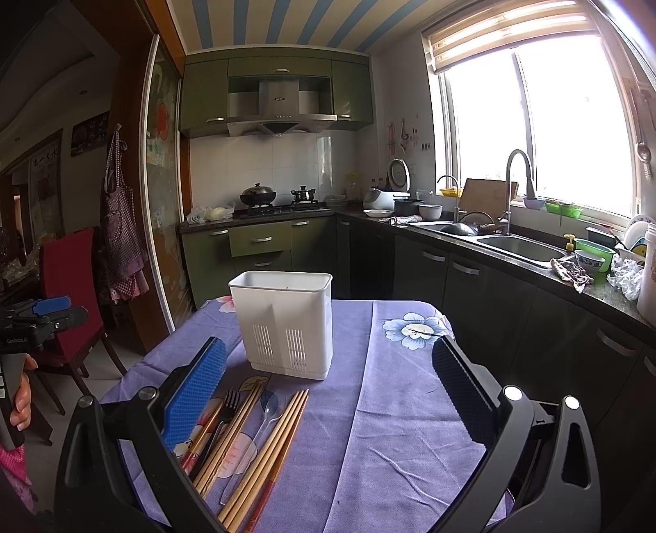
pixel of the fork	(x=223, y=417)
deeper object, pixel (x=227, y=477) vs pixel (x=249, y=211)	pixel (x=249, y=211)
